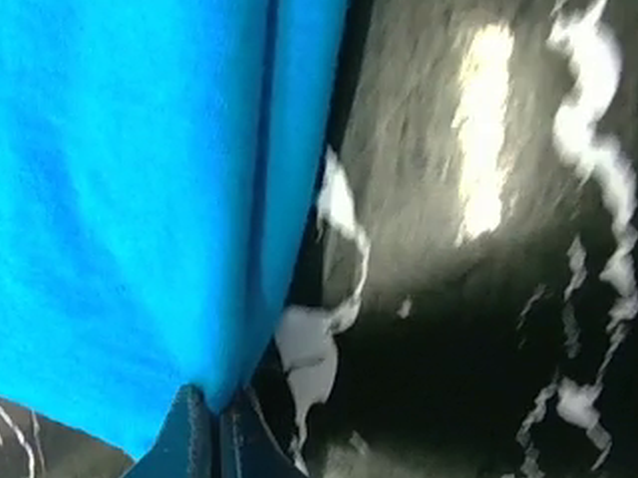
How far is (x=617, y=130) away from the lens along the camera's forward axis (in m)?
0.097

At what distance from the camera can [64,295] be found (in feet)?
0.495

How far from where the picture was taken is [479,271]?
11.2cm

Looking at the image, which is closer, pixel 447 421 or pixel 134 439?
pixel 447 421

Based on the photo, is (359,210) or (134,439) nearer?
(359,210)

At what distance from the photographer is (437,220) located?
0.373ft

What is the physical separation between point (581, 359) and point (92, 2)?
92 mm

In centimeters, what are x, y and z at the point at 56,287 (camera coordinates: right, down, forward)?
(-5.3, 1.0, 15.2)

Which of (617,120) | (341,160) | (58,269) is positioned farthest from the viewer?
(58,269)

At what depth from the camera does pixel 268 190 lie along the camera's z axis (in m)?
0.122

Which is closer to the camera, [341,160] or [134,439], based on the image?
[341,160]

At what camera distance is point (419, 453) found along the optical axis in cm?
12.8

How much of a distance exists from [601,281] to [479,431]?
31mm

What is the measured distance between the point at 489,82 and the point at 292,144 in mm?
30

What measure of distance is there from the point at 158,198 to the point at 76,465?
9.6 cm

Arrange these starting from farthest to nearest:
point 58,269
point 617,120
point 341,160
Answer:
point 58,269
point 341,160
point 617,120

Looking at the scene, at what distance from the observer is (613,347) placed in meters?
0.105

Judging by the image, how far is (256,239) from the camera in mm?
125

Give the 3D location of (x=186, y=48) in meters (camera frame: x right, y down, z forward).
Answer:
(-0.020, -0.028, 0.118)

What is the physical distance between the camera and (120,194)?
13.6 cm

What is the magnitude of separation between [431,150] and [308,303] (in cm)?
3.5

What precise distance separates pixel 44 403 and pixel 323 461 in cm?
6.6

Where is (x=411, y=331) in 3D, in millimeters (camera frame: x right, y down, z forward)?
(14, 14, 122)
